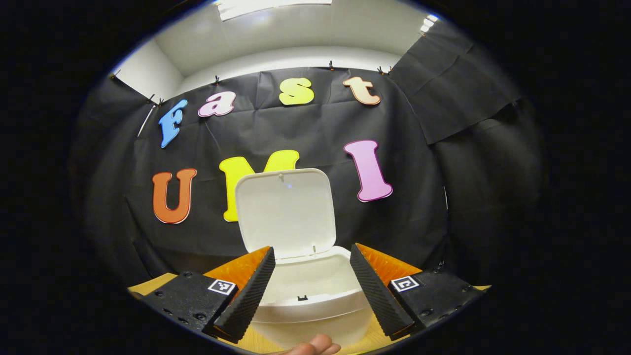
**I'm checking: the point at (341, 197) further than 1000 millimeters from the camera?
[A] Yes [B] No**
B

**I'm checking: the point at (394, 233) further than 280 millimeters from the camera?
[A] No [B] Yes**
B

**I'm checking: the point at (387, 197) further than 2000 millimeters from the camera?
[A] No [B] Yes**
A

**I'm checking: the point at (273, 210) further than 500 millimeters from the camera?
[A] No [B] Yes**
A

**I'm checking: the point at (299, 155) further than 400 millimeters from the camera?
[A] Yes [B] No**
A

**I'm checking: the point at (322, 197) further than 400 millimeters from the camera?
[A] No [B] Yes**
A

